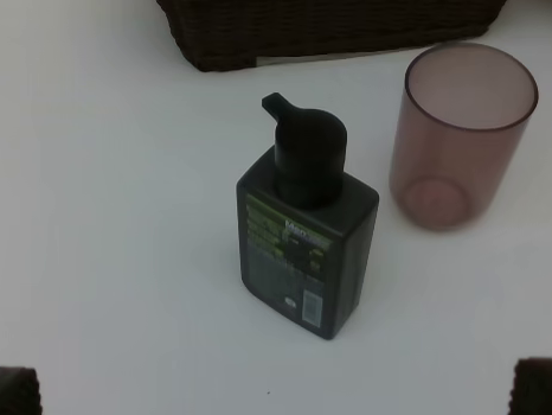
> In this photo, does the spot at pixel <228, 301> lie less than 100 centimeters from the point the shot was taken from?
yes
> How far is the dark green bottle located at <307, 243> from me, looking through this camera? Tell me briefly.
Roughly 33.5 centimeters from the viewpoint.
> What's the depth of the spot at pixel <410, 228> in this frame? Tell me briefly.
45.0 centimeters, roughly.
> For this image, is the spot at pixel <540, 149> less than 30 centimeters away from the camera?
no
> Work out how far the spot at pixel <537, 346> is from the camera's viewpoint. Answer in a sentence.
It's 40.0 centimeters away.
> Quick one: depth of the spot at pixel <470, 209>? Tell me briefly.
Roughly 42.5 centimeters.
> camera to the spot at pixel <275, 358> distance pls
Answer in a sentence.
Its depth is about 39.6 centimeters.
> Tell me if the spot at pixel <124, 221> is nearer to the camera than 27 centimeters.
no
